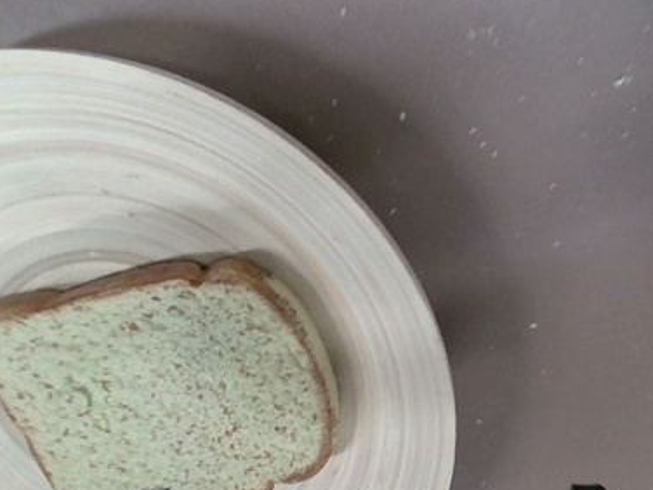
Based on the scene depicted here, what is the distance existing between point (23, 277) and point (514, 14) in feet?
0.760

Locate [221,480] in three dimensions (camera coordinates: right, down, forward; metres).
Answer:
(-0.046, 0.105, 0.305)

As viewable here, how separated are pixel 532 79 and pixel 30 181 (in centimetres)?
20.0

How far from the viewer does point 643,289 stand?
0.902 feet

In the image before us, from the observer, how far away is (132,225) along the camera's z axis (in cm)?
28.6

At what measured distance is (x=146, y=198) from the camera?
0.276m

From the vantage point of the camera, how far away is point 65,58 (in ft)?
0.777

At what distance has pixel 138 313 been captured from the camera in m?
0.280

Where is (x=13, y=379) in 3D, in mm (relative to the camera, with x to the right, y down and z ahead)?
(-132, 58, 305)

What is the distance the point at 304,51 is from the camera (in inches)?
10.42

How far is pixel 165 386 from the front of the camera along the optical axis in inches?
11.46

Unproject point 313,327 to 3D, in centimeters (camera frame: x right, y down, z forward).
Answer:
(-0.5, 3.4, 27.7)

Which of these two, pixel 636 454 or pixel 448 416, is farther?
pixel 636 454

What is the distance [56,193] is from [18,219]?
23 mm

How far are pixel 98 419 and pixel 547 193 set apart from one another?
0.216m

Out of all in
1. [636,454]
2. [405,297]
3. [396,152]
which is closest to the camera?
[405,297]

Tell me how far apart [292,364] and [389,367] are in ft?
0.127

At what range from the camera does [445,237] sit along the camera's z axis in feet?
0.927

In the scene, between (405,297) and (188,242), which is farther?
(188,242)

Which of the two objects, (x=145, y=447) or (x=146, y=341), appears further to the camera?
(x=145, y=447)

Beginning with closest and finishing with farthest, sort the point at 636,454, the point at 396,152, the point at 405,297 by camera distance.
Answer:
the point at 405,297, the point at 396,152, the point at 636,454

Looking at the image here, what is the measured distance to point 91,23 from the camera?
0.276m

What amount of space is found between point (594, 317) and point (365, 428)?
11.2cm
